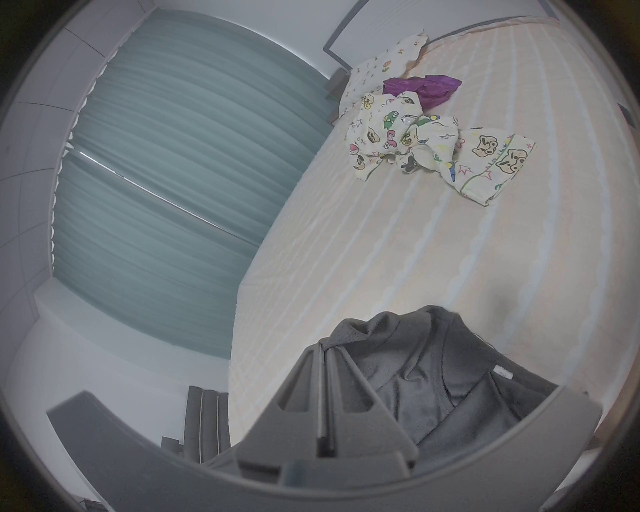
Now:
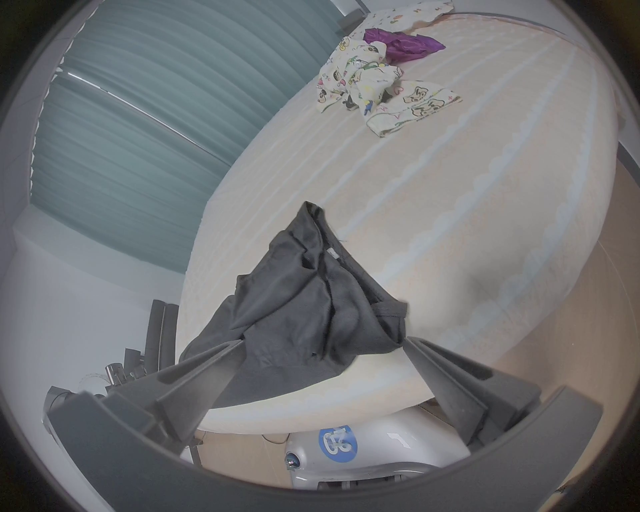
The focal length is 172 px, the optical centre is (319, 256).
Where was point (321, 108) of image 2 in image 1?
[363, 176]
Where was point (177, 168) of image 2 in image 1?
[203, 253]
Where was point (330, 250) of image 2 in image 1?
[498, 369]
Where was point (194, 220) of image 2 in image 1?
[226, 302]
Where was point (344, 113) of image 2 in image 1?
[402, 178]
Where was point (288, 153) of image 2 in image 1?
[344, 233]
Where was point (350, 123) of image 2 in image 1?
[422, 190]
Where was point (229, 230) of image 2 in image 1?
[287, 331]
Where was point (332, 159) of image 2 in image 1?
[428, 239]
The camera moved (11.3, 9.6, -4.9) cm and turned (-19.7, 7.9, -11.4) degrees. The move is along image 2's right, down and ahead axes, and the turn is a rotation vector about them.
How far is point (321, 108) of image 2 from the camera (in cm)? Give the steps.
Same point in image 1: (363, 176)
Lens distortion: too large to triangulate
Estimated depth ≈ 40.8 cm
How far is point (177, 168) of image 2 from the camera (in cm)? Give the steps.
Same point in image 1: (203, 253)
Lens distortion: too large to triangulate
Estimated depth ≈ 118.0 cm
